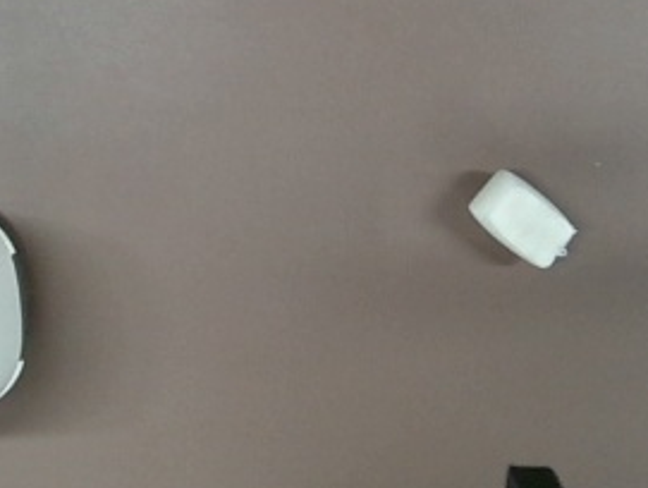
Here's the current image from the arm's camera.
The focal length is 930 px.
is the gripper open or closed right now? can't tell, since not enough of the gripper is in view.
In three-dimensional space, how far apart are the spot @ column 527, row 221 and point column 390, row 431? roughly 17.2 cm
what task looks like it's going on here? unclear, maybe picking up a small object
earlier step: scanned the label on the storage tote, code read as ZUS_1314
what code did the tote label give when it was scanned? ZUS_1314
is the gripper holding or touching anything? it doesn't look like it's holding or touching anything in view.
